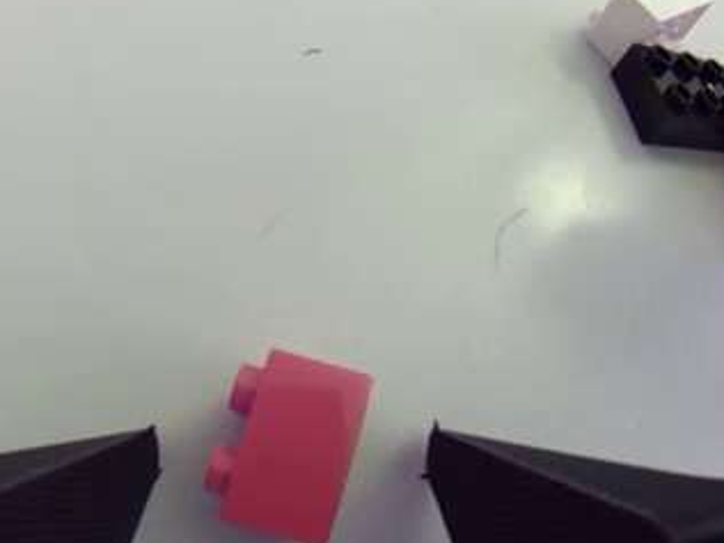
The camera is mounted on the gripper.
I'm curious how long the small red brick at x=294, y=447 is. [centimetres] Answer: 3.1 centimetres.
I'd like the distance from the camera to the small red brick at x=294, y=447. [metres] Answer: 0.086 metres.
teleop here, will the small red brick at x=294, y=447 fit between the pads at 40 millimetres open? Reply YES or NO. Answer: YES.
